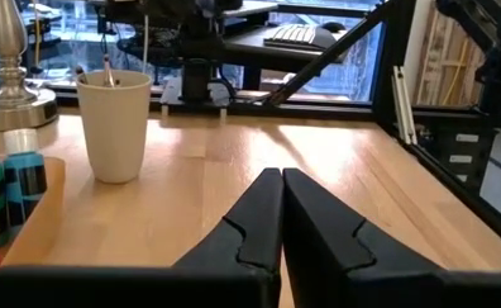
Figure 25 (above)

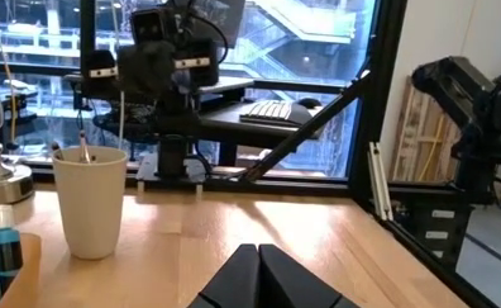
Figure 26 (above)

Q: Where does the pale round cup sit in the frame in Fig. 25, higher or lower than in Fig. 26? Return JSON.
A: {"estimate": "higher"}
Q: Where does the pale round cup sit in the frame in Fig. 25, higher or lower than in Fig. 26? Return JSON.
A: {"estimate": "higher"}
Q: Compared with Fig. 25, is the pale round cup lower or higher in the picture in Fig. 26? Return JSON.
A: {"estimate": "lower"}
